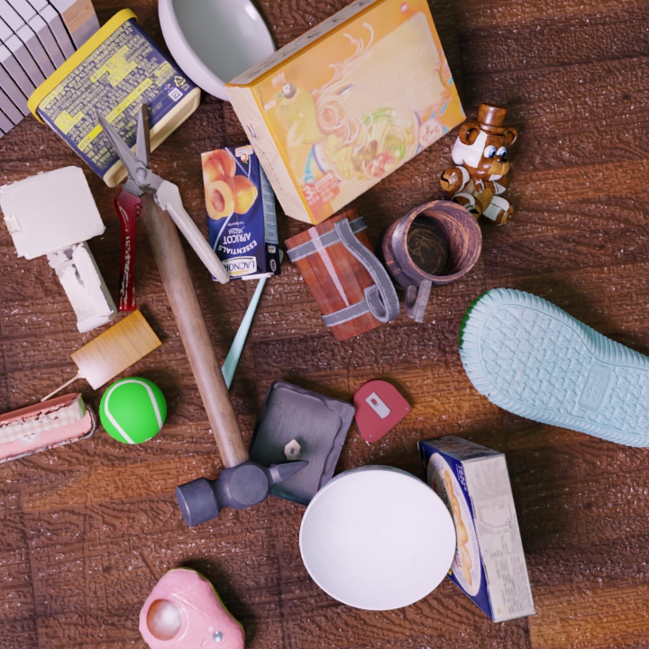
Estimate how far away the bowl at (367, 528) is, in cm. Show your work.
Edges: (299, 537), (456, 537)
True size ≈ 15.3 cm
Size in pixels = 456 − 299 = 157 px
Focal length ≈ 830 px
Depth = focal length × true size / size in pixels = 830 × 15.3 / 157 = 80.9 cm
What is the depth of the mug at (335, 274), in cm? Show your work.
Edges: (320, 223), (368, 331)
True size ≈ 11.3 cm
Size in pixels = √((368 − 320)² + (331 − 223)²) = 118 px
Depth = focal length × true size / size in pixels = 830 × 11.3 / 118 = 79.5 cm
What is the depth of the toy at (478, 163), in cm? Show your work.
Edges: (482, 103), (476, 218)
True size ≈ 11.5 cm
Size in pixels = √((482 − 476)² + (218 − 103)²) = 115 px
Depth = focal length × true size / size in pixels = 830 × 11.5 / 115 = 83.0 cm
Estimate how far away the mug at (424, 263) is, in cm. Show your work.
Edges: (478, 223), (404, 304)
True size ≈ 10.5 cm
Size in pixels = √((478 − 404)² + (304 − 223)²) = 110 px
Depth = focal length × true size / size in pixels = 830 × 10.5 / 110 = 79.2 cm
